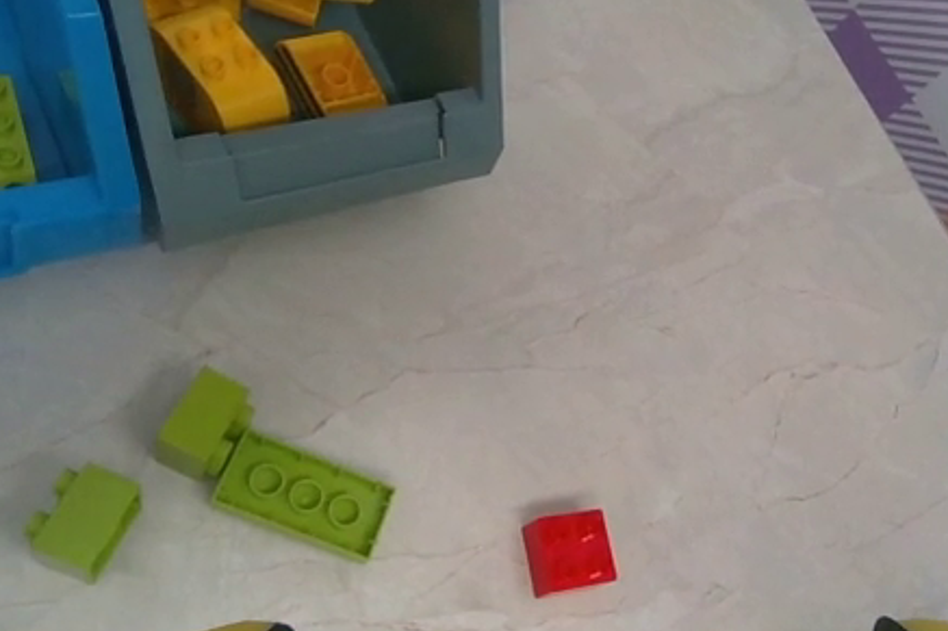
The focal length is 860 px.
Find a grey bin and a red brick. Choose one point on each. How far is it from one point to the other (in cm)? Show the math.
Grey bin: pixel (309, 159), depth ≈ 33.9 cm
Red brick: pixel (569, 551), depth ≈ 35.8 cm
Difference in the image plane ≈ 19.2 cm
Depth difference = 35.8 - 33.9 = 1.9 cm
Distance = √(difference in the image plane² + depth difference²) = √(19.2² + 1.9²) = 19.3 cm
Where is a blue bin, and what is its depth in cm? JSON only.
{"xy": [27, 233], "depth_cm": 28.8}
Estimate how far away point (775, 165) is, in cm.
54.0
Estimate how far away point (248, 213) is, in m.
0.335
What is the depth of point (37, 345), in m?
0.322
